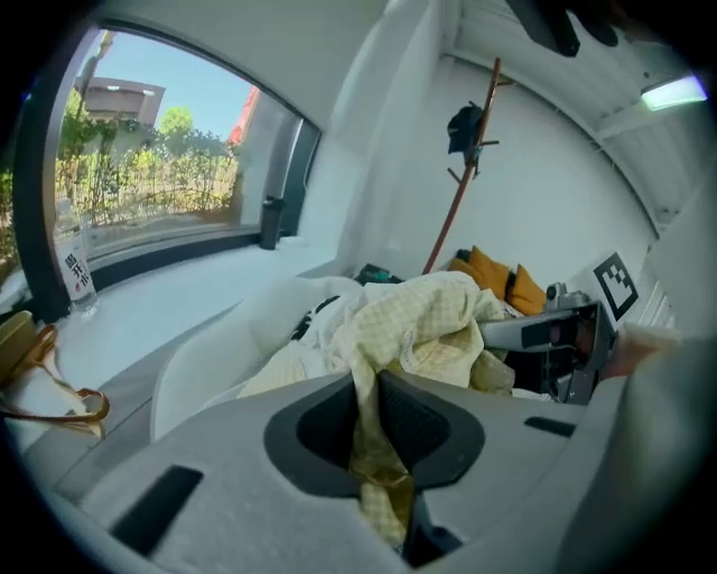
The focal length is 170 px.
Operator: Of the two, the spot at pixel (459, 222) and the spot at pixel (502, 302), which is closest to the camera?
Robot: the spot at pixel (502, 302)
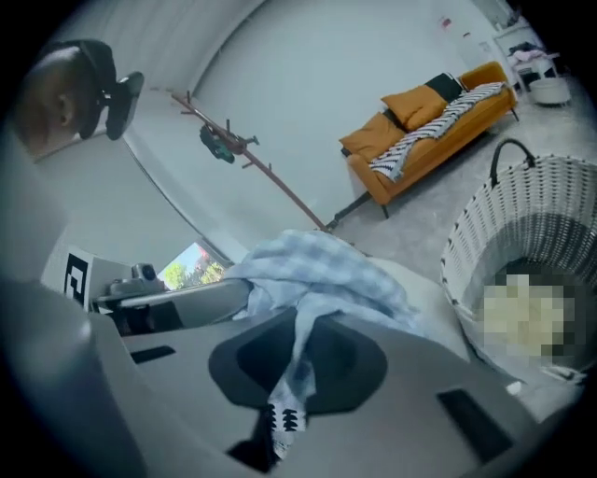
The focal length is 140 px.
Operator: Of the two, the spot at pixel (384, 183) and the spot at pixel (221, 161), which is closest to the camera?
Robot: the spot at pixel (384, 183)
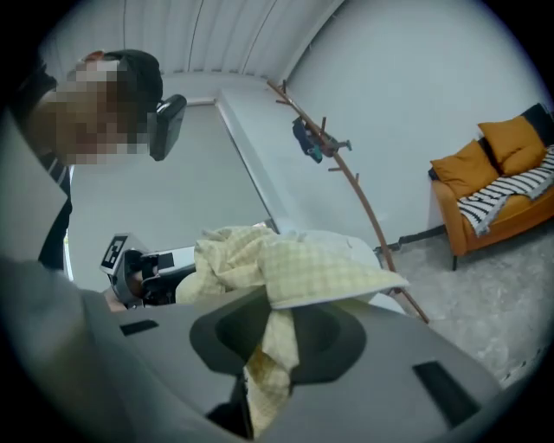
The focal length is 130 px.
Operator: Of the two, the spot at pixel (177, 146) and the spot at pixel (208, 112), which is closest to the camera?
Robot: the spot at pixel (177, 146)
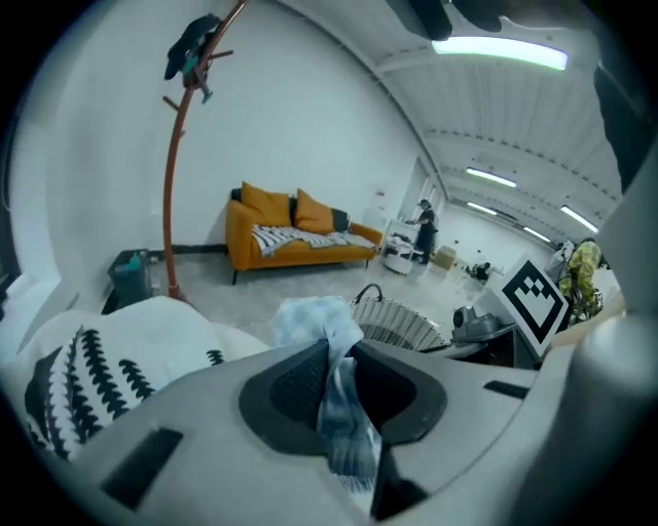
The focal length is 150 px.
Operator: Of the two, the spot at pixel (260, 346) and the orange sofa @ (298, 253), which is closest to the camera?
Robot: the spot at pixel (260, 346)
